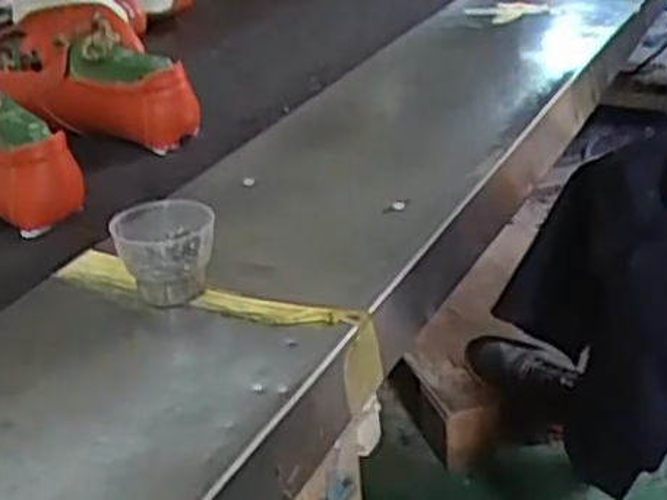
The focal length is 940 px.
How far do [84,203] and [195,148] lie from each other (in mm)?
164

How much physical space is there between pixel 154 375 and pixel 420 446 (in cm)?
101.4

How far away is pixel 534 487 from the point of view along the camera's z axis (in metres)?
1.41

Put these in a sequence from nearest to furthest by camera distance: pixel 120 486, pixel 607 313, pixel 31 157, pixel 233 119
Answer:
pixel 120 486, pixel 31 157, pixel 233 119, pixel 607 313

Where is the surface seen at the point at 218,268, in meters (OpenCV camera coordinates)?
(-0.100, 0.016, 0.813)

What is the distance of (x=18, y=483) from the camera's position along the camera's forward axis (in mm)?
455

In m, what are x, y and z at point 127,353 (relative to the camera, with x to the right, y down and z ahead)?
(-0.122, 0.061, 0.552)

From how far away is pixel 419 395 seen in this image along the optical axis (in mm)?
1499

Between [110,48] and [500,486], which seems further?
[500,486]

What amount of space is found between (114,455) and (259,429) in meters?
0.07

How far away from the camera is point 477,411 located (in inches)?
54.95

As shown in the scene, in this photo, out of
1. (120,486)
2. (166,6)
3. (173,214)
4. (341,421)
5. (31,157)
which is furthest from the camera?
(166,6)

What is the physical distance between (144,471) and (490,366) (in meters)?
1.01

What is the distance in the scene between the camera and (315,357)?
52.5cm

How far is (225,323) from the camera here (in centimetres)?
57.1

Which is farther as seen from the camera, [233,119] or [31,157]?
[233,119]

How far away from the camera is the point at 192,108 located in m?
0.92

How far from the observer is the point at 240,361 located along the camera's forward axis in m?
0.52

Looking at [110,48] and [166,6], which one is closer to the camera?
[110,48]

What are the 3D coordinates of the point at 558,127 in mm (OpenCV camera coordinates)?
(208, -113, 871)

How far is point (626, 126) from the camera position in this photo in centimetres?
241.2

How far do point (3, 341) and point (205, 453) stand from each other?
0.18 m
